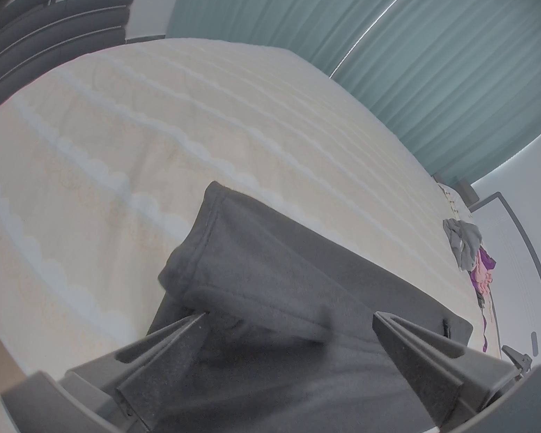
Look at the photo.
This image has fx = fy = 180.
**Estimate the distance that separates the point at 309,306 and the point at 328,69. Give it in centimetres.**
approx. 163.2 centimetres

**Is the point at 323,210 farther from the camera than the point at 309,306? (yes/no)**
yes

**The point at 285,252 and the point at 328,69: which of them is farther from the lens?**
the point at 328,69

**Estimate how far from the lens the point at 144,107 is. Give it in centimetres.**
approx. 16.7 centimetres

